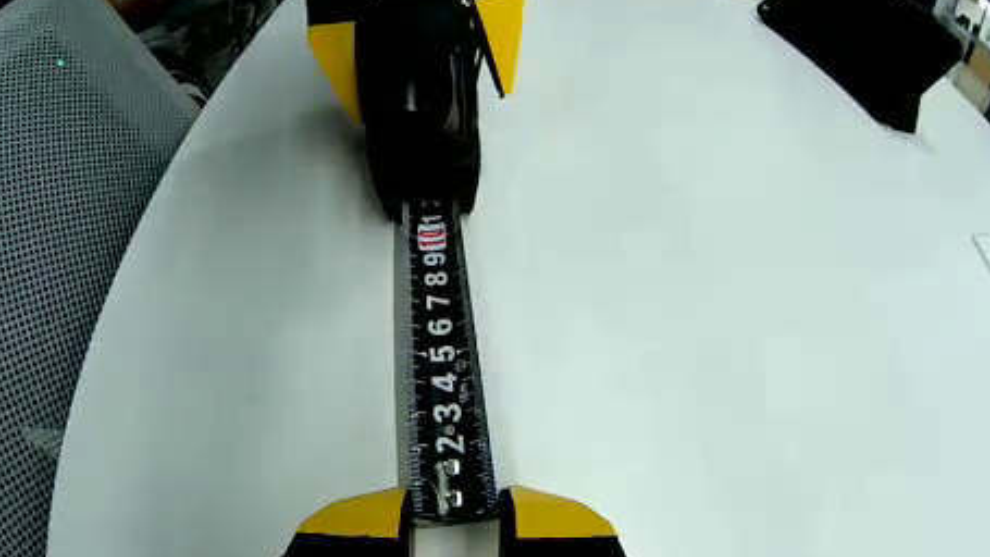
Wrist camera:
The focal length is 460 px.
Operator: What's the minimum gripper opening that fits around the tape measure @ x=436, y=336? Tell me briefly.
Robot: Around 2.5 cm across.
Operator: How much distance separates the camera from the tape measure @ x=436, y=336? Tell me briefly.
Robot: Roughly 15.1 cm from the viewpoint.
